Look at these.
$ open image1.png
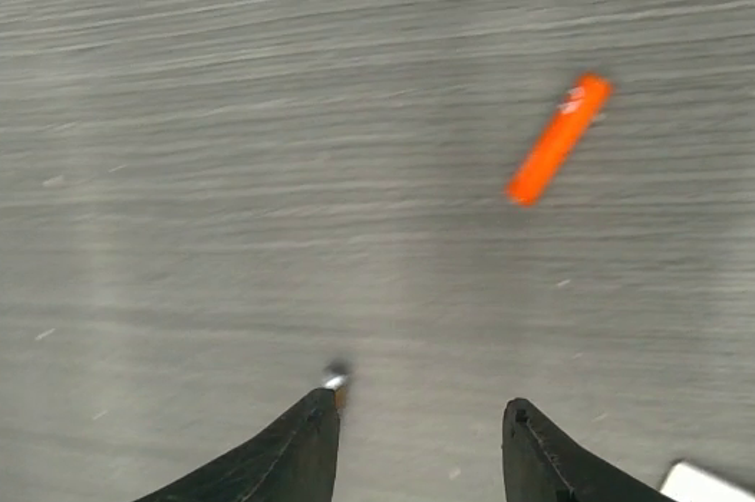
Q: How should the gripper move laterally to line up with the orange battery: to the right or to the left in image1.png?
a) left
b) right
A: b) right
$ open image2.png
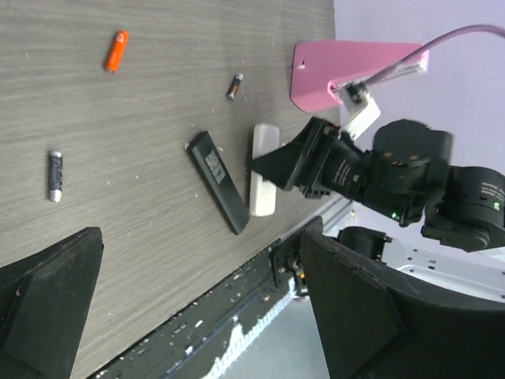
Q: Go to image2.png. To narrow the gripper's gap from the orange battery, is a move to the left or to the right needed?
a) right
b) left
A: b) left
